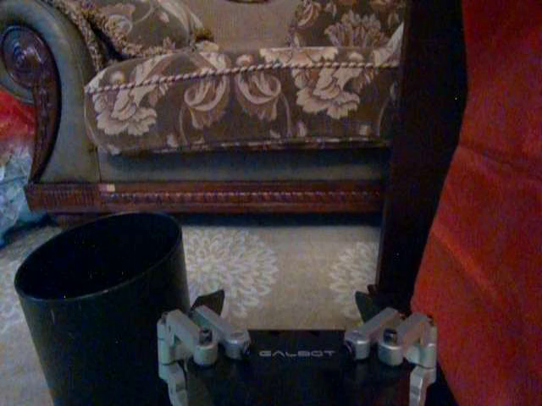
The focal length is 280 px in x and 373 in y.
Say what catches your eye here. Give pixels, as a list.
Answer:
- trash bin (102, 288)

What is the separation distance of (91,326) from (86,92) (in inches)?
27.38

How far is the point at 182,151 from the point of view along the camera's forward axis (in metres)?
0.851

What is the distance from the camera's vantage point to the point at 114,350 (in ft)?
1.177

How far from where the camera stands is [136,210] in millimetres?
977

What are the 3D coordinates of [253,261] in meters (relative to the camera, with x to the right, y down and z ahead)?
(-0.065, 0.130, 0.883)

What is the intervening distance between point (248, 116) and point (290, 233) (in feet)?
1.210

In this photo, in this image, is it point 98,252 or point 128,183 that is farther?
point 128,183

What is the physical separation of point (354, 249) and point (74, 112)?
0.976 m

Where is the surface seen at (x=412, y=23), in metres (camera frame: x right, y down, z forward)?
(0.249, -0.249, 0.490)

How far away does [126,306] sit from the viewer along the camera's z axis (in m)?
0.353

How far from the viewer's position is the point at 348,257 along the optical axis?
88.5cm

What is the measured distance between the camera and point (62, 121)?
896 mm

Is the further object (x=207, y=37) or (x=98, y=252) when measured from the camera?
(x=207, y=37)

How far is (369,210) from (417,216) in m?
0.387

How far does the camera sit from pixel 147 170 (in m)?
0.951

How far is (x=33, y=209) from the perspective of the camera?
38.52 inches

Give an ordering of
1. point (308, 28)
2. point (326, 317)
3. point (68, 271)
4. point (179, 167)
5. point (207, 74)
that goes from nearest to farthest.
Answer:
point (68, 271) → point (326, 317) → point (207, 74) → point (179, 167) → point (308, 28)
